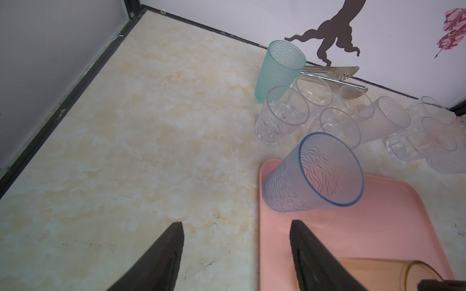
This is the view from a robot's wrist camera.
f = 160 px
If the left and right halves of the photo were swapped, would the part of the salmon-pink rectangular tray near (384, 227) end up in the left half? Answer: yes
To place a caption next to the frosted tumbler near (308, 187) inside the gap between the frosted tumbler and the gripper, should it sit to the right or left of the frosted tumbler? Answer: left
